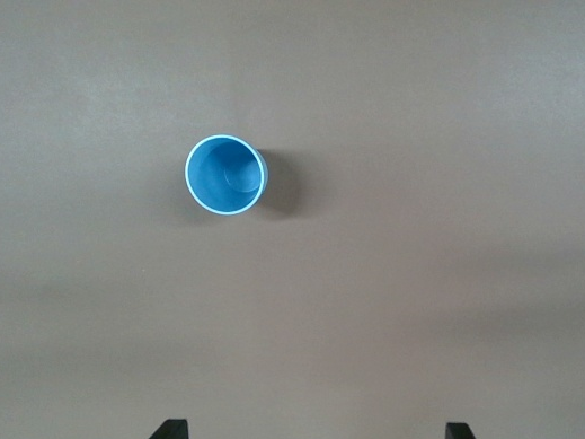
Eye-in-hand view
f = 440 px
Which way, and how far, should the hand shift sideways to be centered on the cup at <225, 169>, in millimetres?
The off-center distance of the cup at <225, 169> from the gripper centerline is 137 mm to the left.
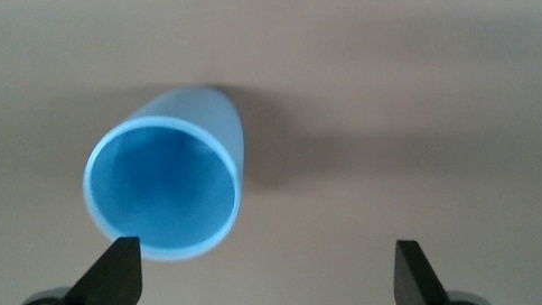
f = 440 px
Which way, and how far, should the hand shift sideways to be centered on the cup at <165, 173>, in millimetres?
The off-center distance of the cup at <165, 173> from the gripper centerline is 79 mm to the left.
